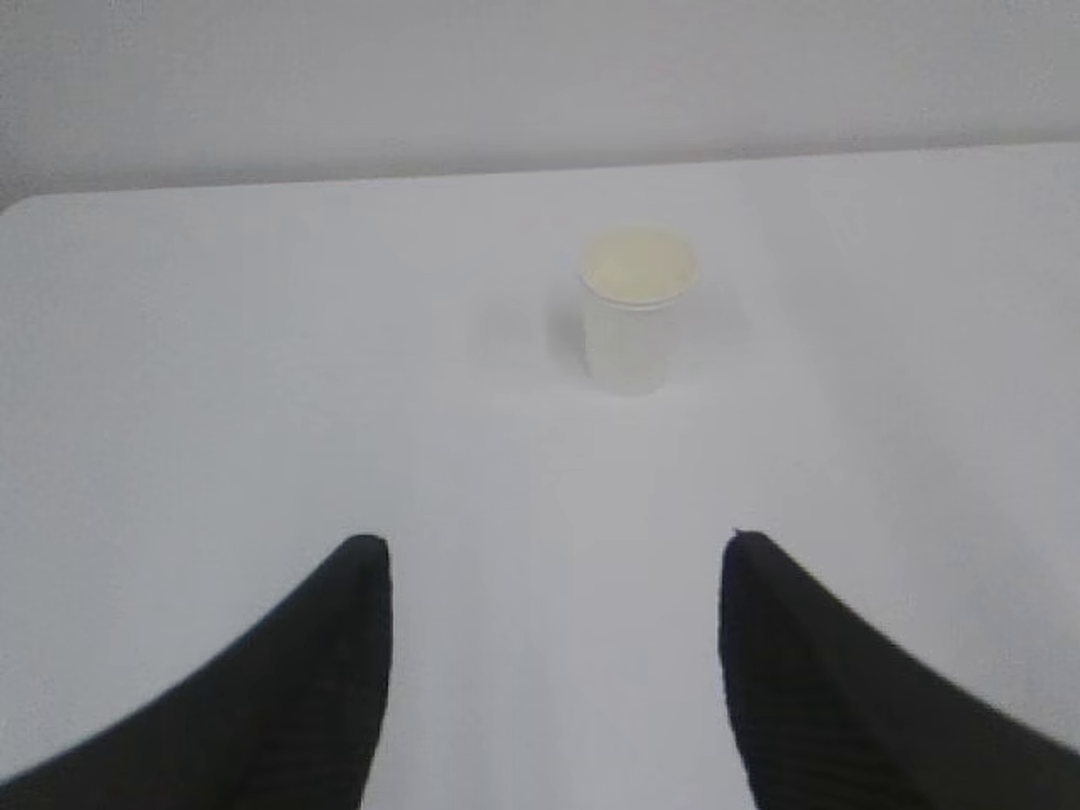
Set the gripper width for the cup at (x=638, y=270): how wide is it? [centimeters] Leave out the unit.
5.2
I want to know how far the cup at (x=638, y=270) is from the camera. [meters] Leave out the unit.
0.499
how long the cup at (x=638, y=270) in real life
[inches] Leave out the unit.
3.9
